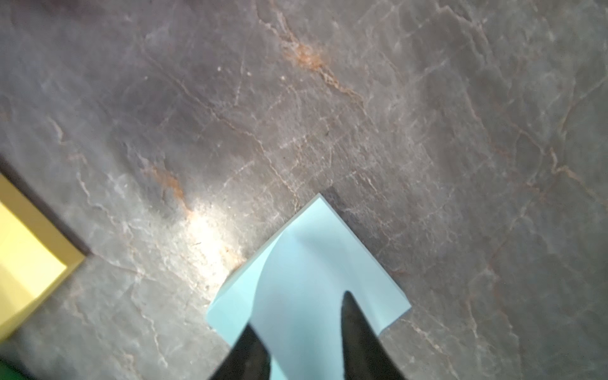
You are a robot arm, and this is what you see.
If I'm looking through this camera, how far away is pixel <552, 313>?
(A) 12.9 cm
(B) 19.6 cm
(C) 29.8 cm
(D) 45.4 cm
A

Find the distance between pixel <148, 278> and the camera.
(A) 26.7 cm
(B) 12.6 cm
B

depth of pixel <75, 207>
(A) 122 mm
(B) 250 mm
A

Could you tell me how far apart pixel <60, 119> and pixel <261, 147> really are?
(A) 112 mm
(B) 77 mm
A

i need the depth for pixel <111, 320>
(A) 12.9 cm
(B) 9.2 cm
A

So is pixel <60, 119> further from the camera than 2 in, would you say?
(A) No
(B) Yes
B

